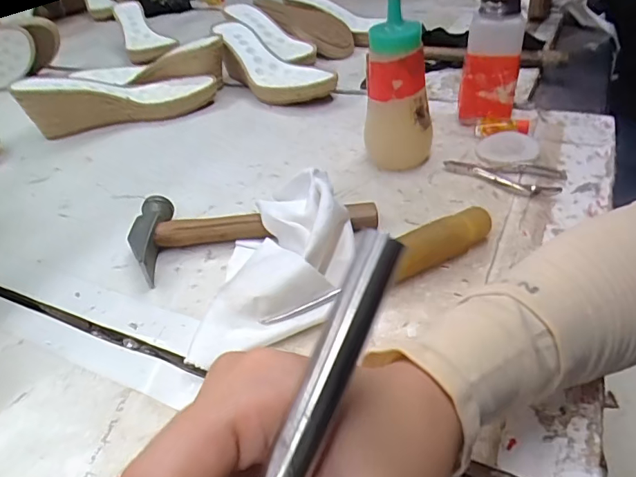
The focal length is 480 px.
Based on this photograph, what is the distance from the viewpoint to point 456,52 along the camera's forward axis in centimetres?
64.9

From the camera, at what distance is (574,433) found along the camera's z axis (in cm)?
23.9

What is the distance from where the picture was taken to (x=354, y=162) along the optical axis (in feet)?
1.596

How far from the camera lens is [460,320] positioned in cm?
20.3

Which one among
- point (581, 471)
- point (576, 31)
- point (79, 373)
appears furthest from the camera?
point (576, 31)

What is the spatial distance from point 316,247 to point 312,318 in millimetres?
46

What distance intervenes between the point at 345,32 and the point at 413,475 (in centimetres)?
73.8

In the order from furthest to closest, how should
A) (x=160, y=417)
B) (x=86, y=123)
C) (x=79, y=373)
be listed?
(x=86, y=123) → (x=79, y=373) → (x=160, y=417)

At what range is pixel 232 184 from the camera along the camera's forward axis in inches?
18.71

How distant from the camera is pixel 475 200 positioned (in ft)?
1.356

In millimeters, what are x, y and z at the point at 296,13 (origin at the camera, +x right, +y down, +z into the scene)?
(-34, -361, 764)

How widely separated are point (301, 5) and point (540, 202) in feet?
1.789

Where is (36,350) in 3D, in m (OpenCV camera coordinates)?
(-0.190, 0.076, 0.322)

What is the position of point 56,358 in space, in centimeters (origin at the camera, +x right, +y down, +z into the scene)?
(-17.3, 7.9, 31.5)

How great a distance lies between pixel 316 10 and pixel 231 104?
0.269 m

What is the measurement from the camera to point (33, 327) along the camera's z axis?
1.115ft

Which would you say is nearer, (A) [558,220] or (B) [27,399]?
(B) [27,399]

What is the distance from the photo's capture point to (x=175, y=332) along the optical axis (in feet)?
1.056

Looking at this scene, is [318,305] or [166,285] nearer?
[318,305]

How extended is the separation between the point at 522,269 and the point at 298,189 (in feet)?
0.655

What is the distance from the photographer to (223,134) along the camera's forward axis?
56.7 centimetres

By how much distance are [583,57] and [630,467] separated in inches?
25.18

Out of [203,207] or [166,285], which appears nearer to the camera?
[166,285]
